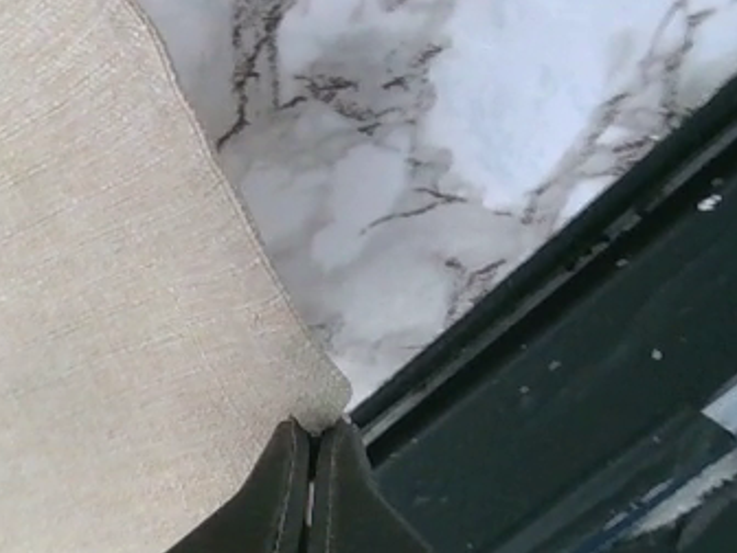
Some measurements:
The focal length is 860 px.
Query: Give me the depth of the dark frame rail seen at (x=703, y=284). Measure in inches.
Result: Maybe 7.6 in.
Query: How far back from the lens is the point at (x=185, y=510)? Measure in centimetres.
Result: 19.3 cm from the camera.
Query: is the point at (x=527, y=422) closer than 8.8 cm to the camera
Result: No
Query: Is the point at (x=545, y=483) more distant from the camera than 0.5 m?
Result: No
